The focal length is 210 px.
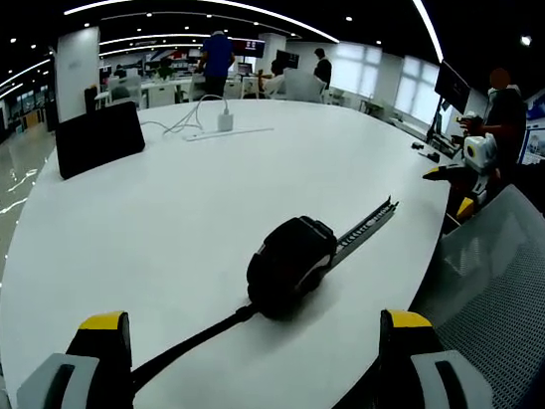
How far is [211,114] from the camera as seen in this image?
76.9cm

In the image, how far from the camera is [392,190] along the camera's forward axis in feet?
1.459

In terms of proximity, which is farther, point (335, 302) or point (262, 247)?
point (335, 302)

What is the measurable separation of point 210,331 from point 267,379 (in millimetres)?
66

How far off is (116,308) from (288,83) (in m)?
1.726

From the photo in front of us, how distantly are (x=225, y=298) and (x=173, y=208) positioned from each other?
0.528ft

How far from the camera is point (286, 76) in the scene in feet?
4.760

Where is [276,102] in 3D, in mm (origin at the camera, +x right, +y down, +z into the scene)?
(32, -653, 1244)

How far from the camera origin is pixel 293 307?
0.192m

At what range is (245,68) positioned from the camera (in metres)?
3.482

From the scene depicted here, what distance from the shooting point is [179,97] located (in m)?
2.873

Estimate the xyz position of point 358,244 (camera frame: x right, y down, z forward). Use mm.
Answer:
(120, 55, 276)

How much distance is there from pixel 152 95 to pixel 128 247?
3234mm

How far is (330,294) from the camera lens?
21.0 centimetres

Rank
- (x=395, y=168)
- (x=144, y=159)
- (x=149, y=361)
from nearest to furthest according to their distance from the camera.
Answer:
(x=149, y=361) < (x=144, y=159) < (x=395, y=168)

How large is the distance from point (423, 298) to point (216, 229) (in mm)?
296

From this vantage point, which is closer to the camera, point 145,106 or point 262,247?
point 262,247

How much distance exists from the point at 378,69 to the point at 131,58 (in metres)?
6.722

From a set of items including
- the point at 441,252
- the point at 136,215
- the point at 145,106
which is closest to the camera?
the point at 136,215

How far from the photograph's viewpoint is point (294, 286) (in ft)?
0.506

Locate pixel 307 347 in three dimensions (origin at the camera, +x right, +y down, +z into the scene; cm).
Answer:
(3.3, 12.9, 15.8)

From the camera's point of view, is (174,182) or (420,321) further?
(174,182)

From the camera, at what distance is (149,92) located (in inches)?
95.25
